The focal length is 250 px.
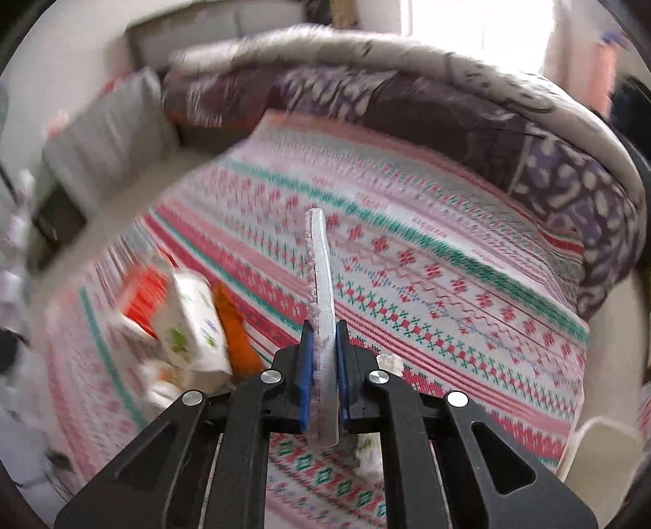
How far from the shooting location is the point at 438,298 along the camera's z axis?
0.685ft

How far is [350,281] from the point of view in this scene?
23.0 centimetres

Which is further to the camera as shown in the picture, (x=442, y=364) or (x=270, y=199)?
(x=270, y=199)

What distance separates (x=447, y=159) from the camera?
332 mm

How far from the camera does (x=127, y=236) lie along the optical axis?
30.5 centimetres

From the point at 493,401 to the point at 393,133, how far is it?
0.394 meters

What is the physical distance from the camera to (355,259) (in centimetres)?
24.3

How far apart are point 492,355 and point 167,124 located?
1.439 m

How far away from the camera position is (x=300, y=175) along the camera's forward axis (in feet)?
1.051

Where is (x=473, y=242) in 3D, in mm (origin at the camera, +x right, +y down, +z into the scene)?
(158, -24, 238)

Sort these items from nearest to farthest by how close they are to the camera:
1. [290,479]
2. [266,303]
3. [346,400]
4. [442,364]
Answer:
[346,400], [290,479], [442,364], [266,303]

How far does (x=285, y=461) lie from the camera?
0.477 ft

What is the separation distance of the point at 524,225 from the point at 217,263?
1.269ft

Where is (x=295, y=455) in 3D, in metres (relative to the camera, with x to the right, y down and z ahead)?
(-0.022, 0.141, 0.148)

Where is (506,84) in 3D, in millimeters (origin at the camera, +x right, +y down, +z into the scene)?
(304, -305, 262)

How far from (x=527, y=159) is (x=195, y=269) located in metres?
0.466

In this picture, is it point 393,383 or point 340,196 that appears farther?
point 340,196

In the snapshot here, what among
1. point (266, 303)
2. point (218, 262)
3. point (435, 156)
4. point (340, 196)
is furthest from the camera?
point (435, 156)

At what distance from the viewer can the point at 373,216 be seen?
0.264m

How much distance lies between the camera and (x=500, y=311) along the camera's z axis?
0.192 m

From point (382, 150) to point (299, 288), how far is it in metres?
0.252

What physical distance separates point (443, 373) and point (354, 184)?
232mm

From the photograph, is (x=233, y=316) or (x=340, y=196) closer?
(x=233, y=316)
